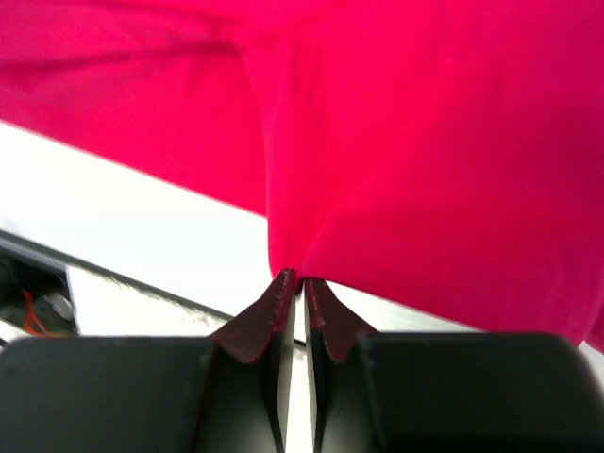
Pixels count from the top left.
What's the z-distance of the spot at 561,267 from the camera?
17.3 centimeters.
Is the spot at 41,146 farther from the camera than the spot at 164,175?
Yes.
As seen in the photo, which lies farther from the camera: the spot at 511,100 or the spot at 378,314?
The spot at 378,314.
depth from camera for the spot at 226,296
28.6 centimeters.
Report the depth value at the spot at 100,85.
25.9 centimeters.
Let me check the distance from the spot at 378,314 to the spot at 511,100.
13.8 centimeters.
